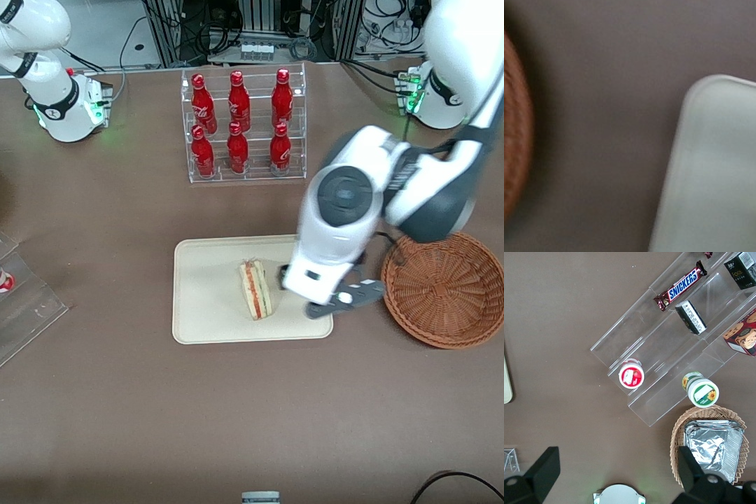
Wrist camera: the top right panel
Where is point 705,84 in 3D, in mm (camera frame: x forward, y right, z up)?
(398, 68, 37)

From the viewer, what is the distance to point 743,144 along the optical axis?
0.401m

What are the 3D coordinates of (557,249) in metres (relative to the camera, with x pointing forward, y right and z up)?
(0.465, -0.070, -0.123)

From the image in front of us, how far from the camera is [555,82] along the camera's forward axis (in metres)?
0.432

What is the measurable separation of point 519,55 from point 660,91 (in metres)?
0.132

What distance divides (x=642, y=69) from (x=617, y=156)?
8.5 centimetres

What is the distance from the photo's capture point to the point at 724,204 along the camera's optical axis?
1.366 ft

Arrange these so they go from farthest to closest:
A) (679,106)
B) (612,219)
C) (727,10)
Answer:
(612,219), (679,106), (727,10)

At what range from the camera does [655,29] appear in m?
0.402

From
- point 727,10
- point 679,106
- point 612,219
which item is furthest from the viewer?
point 612,219

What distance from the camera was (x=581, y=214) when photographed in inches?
17.80

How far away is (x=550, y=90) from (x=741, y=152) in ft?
0.606

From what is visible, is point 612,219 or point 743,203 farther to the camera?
point 612,219

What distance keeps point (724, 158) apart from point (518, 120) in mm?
179

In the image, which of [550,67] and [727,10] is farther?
[550,67]

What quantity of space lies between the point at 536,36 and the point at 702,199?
212 mm

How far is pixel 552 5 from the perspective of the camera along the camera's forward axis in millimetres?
419

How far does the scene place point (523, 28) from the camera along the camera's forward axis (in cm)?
42.9

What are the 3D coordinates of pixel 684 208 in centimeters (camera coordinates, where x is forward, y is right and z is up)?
(42.6, 5.2, -8.0)

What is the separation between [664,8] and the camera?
39.7cm

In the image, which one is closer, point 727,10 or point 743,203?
point 727,10

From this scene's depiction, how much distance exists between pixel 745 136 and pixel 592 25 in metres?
0.169

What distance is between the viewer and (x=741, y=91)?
1.288ft
